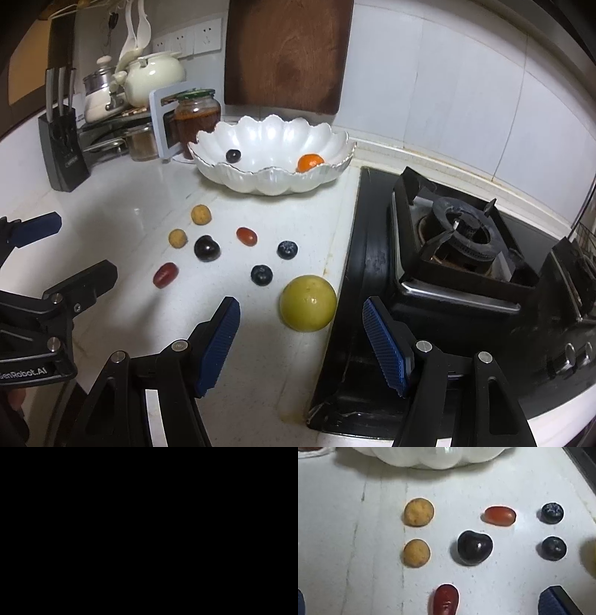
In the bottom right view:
The width of the dark cherry at (473, 547) is 0.03 meters.
Between the red jujube at (444, 604) and the cherry tomato at (499, 515), the one more in the foreground is the red jujube.
In terms of distance to the camera, between the dark cherry at (473, 547) and the white scalloped bowl at (439, 457) the larger belongs to the white scalloped bowl.
